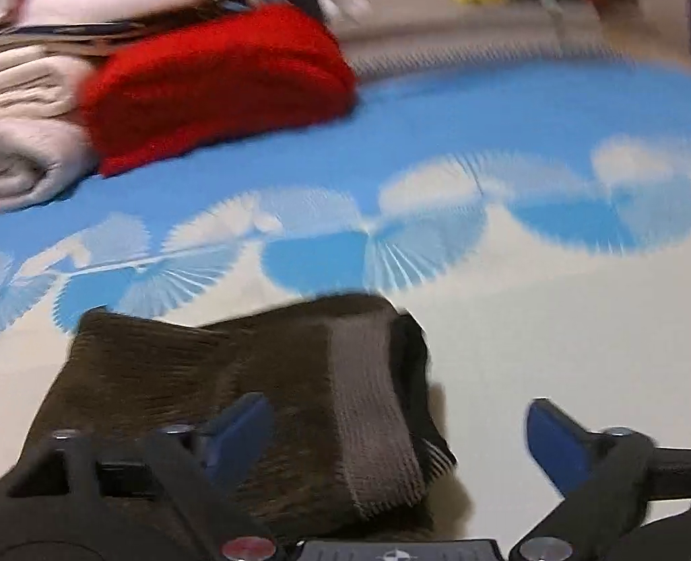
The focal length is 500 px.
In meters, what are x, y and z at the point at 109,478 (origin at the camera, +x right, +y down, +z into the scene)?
(-0.045, 0.036, 0.081)

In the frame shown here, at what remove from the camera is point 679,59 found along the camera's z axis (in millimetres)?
970

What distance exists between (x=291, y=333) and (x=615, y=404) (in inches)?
9.12

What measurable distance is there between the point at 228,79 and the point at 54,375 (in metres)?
0.661

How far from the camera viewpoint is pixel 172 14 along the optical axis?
3.068ft

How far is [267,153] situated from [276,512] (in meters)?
0.749

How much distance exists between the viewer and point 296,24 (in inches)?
37.87

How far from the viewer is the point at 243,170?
2.744 ft

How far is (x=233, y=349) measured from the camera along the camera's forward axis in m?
0.344

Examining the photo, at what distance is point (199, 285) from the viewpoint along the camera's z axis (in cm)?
55.8

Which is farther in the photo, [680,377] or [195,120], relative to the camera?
[195,120]

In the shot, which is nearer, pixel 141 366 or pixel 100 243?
pixel 141 366

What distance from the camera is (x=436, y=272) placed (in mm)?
491

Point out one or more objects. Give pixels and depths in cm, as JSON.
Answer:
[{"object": "grey waistband", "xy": [370, 412], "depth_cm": 25.2}, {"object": "pants", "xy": [242, 372], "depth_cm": 31.3}]

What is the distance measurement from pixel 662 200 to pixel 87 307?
2.352 feet

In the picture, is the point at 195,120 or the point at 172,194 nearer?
the point at 172,194

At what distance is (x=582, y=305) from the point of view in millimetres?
406

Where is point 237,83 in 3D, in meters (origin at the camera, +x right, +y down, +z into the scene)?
(-0.217, -0.382, 0.920)
